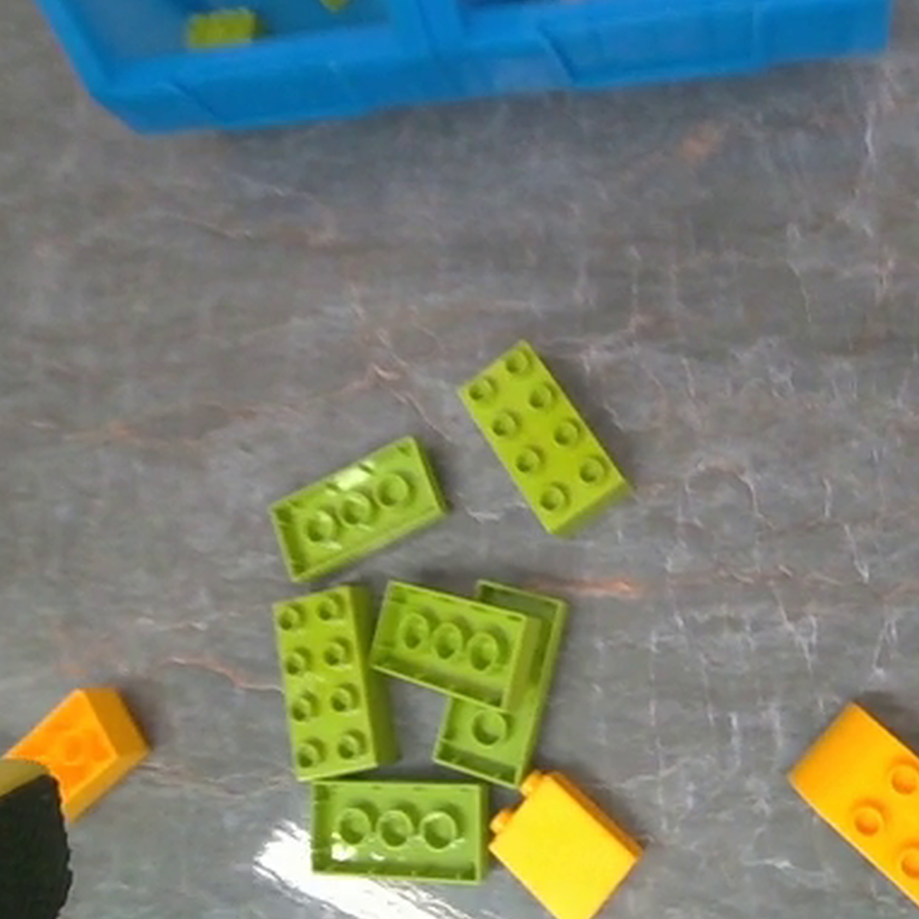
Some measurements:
If the photo is rotated 90 degrees clockwise, which ends up farther right: the green legos or the orange brick near column 561, row 848?

the green legos

In pixel coordinates with the origin at the top-left and y increasing downward, which has the smaller y value: the orange brick near column 561, row 848 or the green legos?

the green legos

